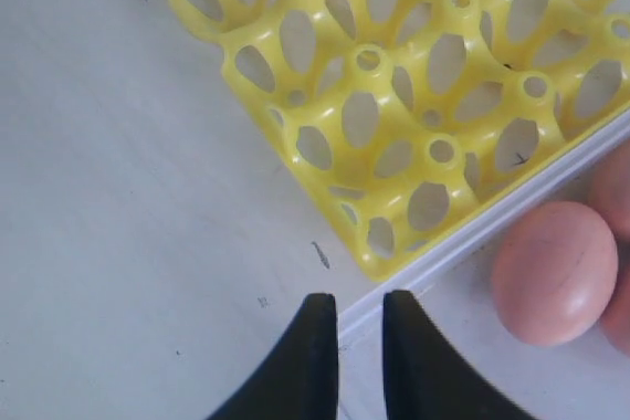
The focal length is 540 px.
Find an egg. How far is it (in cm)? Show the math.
Pixel: (553, 271)
Edges: (554, 201), (554, 344)
Apparent span = 344 - 201 = 143 px
Actual span ≈ 5.6 cm
Distance = focal length * actual span / apparent span = 540 * 5.6 / 143 = 21.1 cm
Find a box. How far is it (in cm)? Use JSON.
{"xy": [503, 211], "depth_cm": 23.9}
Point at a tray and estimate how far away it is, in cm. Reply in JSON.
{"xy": [332, 81], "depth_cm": 25.6}
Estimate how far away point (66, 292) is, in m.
0.244
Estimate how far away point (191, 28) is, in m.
0.254
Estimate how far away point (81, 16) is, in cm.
28.9
